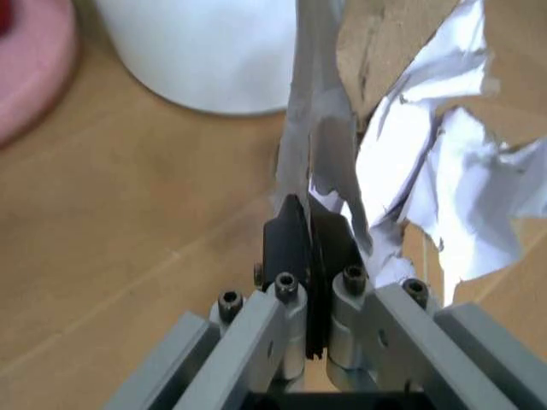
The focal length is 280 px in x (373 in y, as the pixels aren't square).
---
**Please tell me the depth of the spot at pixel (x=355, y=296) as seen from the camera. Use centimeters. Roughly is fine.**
9cm.

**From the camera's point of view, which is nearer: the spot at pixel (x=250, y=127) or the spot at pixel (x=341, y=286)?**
The spot at pixel (x=341, y=286).

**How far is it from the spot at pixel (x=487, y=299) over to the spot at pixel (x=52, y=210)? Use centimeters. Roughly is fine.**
33cm.

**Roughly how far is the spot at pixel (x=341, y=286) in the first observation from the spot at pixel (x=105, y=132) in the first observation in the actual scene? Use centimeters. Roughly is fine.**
25cm.

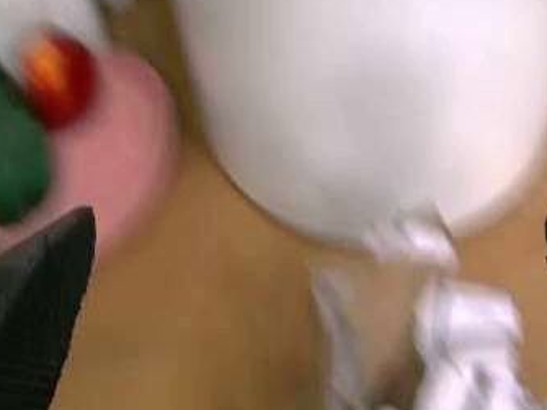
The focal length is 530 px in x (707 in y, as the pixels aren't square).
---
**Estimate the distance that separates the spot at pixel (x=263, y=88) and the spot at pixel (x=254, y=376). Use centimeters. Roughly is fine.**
14cm.

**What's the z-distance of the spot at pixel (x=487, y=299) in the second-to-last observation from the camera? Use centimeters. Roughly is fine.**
19cm.

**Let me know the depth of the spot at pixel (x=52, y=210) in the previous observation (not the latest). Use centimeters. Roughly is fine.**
22cm.

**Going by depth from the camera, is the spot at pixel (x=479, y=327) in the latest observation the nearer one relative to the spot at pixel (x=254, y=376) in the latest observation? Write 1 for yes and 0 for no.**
1

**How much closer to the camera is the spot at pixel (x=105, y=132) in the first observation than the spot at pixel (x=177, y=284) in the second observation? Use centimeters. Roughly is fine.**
14cm.

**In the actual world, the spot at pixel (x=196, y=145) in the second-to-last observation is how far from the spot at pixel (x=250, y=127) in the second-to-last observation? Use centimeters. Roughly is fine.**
5cm.

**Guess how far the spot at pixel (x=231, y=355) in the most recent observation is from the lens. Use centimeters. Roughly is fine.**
36cm.

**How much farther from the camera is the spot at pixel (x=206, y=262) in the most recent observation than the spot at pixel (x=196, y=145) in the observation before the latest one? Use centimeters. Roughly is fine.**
15cm.

